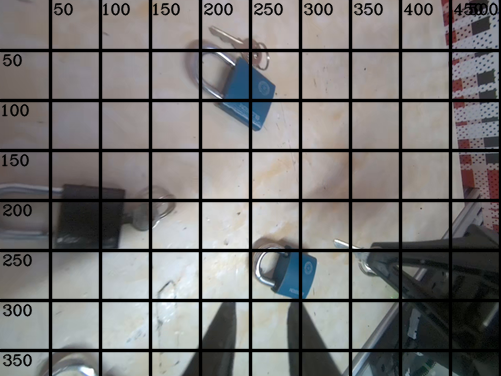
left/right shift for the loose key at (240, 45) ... left: 13 millimeters
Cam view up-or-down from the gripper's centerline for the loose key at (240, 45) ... up
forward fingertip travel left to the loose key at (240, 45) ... 139 millimeters
